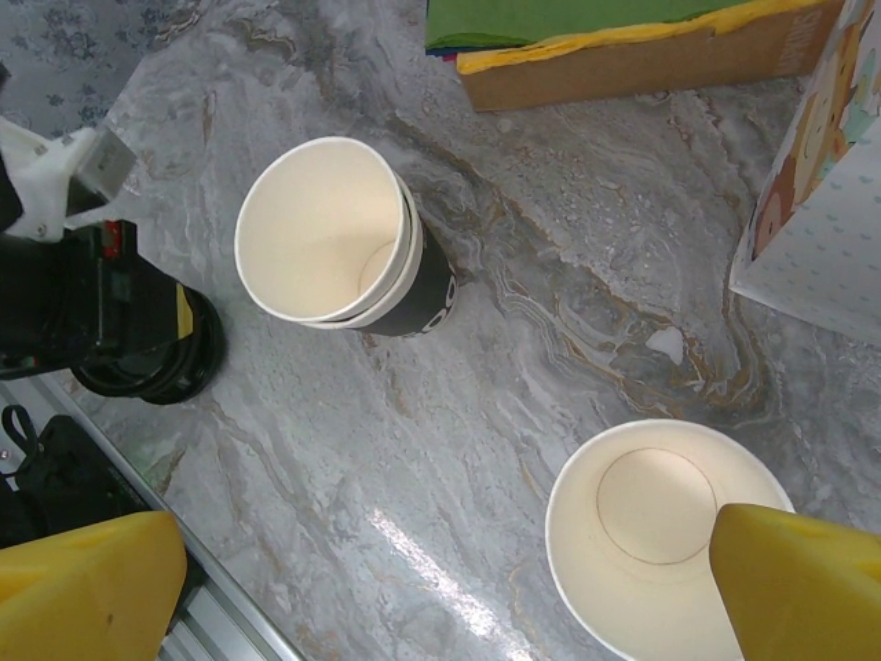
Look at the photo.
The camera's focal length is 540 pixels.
If I draw an arrow from the gripper to the takeout coffee cup, does it point left or right?
Right
If the image were rotated 180 degrees, which side of the nested cups would the takeout coffee cup be on, right or left?
Left
